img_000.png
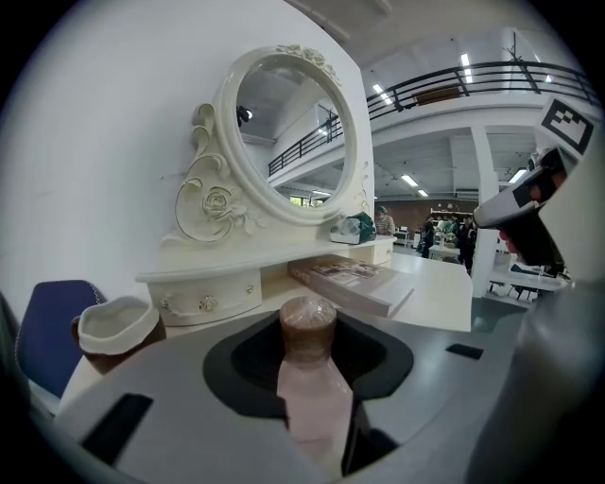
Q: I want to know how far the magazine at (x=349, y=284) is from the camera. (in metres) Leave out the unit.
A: 0.24
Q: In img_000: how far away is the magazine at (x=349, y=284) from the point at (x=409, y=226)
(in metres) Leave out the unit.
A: 5.55
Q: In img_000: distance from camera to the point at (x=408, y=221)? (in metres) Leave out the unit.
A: 4.36
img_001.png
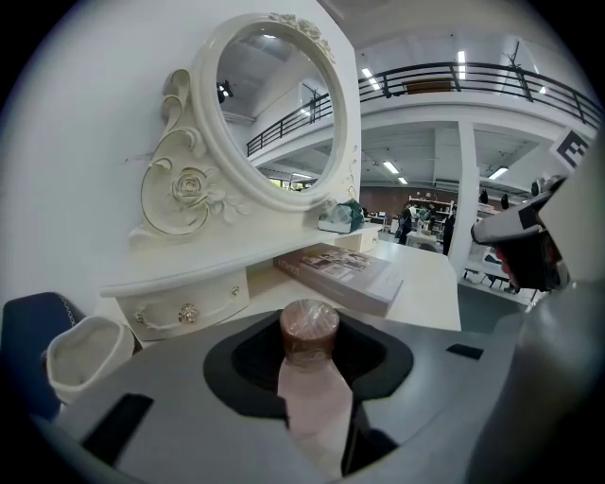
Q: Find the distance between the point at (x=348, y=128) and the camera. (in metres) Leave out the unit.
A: 0.44
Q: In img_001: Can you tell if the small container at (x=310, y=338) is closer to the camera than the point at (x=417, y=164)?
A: yes
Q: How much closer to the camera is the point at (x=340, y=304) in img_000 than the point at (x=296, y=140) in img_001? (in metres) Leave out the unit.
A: 2.89
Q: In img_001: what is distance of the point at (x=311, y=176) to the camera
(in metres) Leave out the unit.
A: 3.91
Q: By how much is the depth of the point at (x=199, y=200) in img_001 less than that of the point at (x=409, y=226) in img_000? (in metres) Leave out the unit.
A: 4.14
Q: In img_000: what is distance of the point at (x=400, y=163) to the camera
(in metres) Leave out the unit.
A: 2.90
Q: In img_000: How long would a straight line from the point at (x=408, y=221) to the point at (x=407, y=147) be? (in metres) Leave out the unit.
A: 3.05
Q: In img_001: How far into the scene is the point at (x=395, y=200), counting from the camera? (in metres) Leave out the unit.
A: 4.60
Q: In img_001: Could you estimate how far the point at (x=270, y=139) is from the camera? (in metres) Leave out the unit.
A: 3.82
